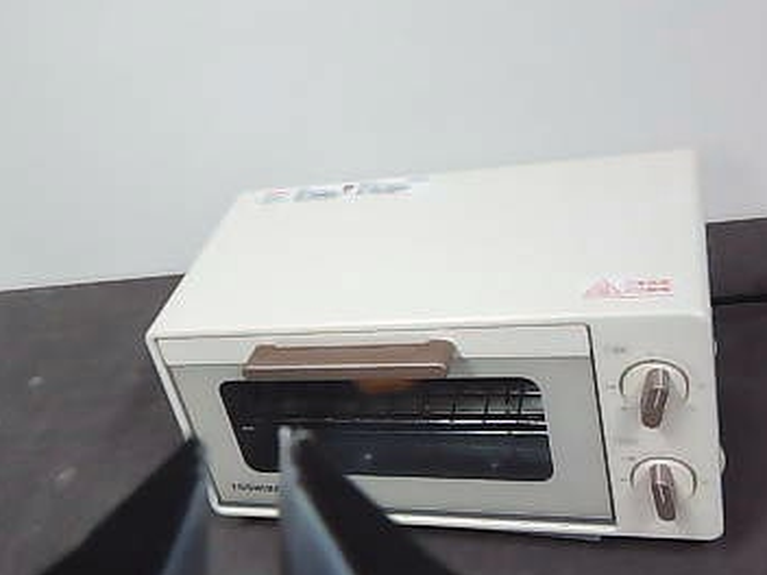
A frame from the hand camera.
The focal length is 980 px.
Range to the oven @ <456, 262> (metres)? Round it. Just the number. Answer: 0.65
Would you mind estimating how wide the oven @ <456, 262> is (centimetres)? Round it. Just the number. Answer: 36
